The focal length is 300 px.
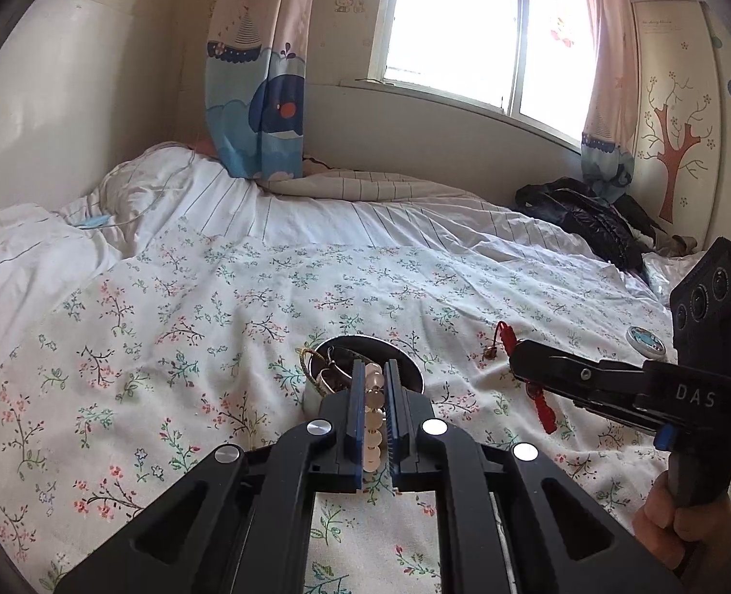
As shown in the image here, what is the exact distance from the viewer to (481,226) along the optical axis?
2.668ft

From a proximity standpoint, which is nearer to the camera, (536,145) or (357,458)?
(357,458)

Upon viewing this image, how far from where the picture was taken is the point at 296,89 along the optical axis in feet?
2.55

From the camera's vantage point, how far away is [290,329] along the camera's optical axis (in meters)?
0.34

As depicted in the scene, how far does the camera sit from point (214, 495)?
0.05 m

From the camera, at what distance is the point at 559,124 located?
1.10m

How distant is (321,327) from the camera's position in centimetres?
34.1

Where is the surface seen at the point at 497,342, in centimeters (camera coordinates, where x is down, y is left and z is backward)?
(5.7, -16.6, -34.5)

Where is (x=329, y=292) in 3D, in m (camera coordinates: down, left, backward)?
(-0.006, 0.051, -0.424)

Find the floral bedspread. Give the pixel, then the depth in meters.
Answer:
[179, 347], 0.256 meters

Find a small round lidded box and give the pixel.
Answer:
(645, 341)

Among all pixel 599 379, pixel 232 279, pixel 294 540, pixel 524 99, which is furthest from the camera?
pixel 524 99

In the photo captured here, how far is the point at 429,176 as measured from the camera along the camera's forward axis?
1.08 meters

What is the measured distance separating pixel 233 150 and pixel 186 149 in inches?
5.91

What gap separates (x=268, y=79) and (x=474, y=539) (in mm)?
1035

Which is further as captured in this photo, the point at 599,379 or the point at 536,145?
the point at 536,145

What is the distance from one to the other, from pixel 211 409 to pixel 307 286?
23.5cm

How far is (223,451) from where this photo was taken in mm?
67

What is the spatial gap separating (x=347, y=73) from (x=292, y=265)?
34.44 inches

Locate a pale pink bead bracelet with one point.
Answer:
[373,432]

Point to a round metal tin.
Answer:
(312, 400)

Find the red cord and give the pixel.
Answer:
(541, 405)
